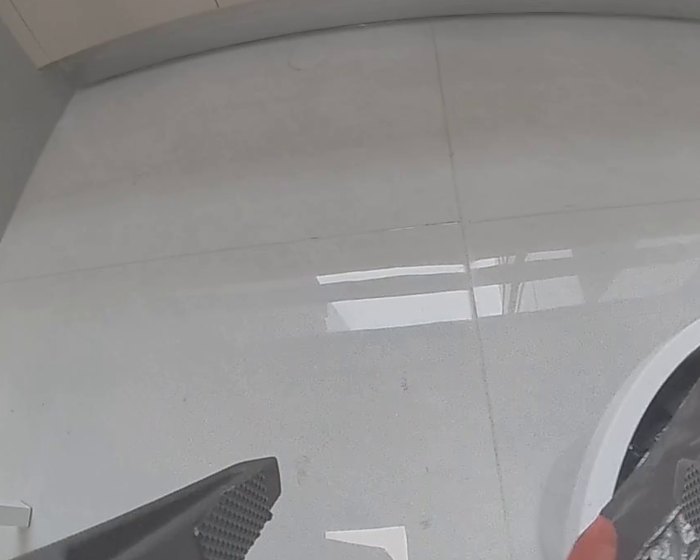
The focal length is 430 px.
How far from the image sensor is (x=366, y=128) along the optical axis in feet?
1.951

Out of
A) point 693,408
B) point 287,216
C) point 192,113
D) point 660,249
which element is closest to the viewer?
point 693,408

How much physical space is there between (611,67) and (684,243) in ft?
1.143

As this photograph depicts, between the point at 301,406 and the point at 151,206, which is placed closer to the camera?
the point at 301,406

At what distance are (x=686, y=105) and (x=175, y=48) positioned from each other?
0.929 metres

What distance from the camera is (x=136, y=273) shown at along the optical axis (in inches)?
22.40

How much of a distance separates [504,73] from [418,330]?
1.438 ft

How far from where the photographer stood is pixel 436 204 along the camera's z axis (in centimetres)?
50.8

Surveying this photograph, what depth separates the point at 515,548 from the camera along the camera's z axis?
0.326m

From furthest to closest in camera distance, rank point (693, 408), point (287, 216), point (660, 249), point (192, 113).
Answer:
point (192, 113) → point (287, 216) → point (660, 249) → point (693, 408)

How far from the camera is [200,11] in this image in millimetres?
653

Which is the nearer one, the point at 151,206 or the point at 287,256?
the point at 287,256

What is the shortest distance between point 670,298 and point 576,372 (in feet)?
0.478

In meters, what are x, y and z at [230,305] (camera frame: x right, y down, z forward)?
(-0.141, 0.030, 0.511)

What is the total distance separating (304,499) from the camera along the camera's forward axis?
395 mm

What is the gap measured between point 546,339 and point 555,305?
0.136ft

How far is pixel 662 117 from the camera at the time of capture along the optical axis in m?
0.491

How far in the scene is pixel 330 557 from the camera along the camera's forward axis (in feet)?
1.197

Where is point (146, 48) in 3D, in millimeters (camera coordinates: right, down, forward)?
(-420, -436, 765)

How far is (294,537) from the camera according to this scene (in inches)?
15.01

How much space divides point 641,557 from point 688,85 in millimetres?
737

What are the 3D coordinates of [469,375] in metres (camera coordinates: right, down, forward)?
(0.116, 0.097, 0.408)
